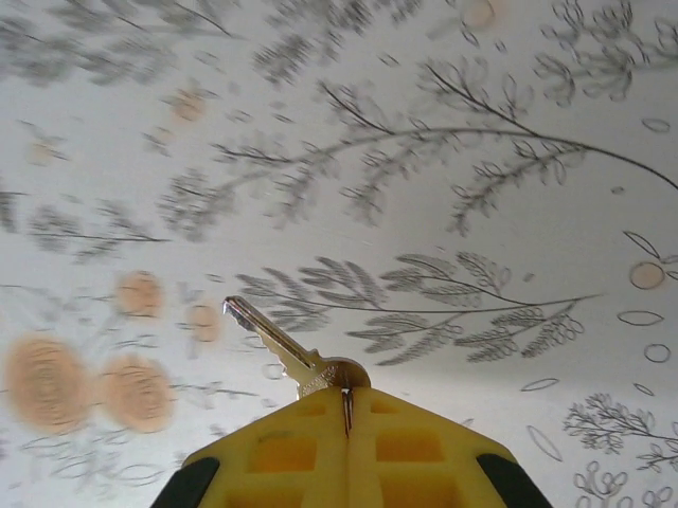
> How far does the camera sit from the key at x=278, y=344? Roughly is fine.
4 inches
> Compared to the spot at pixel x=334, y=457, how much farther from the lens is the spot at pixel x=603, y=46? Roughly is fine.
2 inches
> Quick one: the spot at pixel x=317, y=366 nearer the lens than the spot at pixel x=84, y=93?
Yes
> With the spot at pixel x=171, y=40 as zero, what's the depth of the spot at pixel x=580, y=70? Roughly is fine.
-1 inch
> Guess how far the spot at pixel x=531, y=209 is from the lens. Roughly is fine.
5 inches
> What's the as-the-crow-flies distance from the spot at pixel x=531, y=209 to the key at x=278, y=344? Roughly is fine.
3 inches
